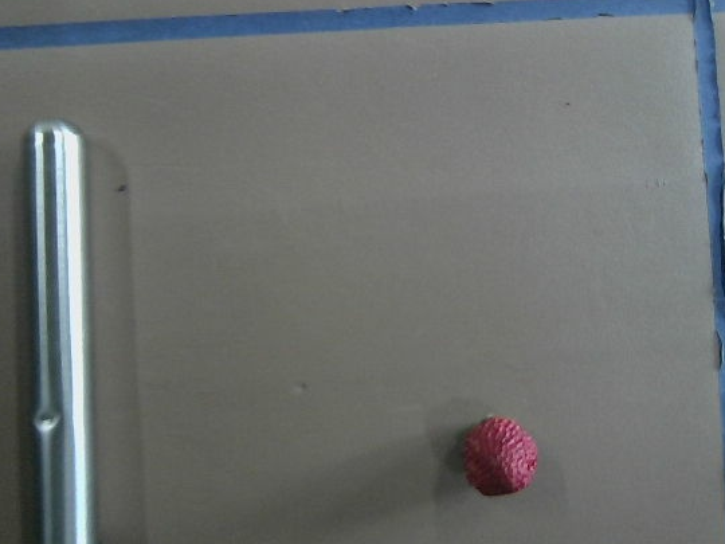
How far off is the metal muddler at pixel (61, 349) from whoever took this picture (centimeters)? Leave out the unit.
25.3
Compute the depth of the point at (627, 516) in camera coordinates. I need it in centimeters. Leave out the unit.
28.3
Can you estimate how far the point at (2, 473) is from the metal muddler at pixel (61, 349) (centimeters)? Leave out the unit.
6.6
Find the distance between the point at (568, 536) and the camera. I need it in centimeters. Leave out the unit.
28.2
The point at (6, 202) and the point at (627, 516): distance (centimeters)? Leave out the unit.
30.6
depth from camera for the point at (6, 202)
I need it in centimeters. Leave out the unit.
26.9
